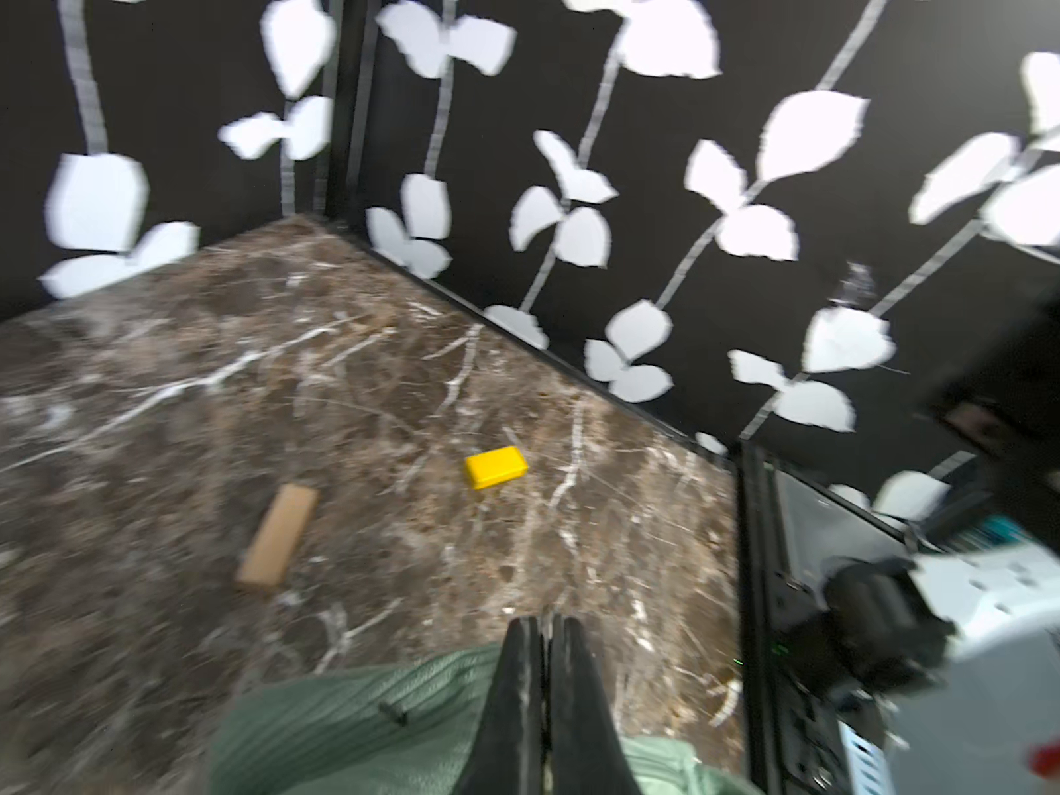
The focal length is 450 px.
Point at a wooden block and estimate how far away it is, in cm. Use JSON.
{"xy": [262, 572], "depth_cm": 31.3}
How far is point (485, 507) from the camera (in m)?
0.431
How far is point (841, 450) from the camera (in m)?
0.659
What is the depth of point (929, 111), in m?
0.445
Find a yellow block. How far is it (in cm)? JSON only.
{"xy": [500, 465], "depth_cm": 45.5}
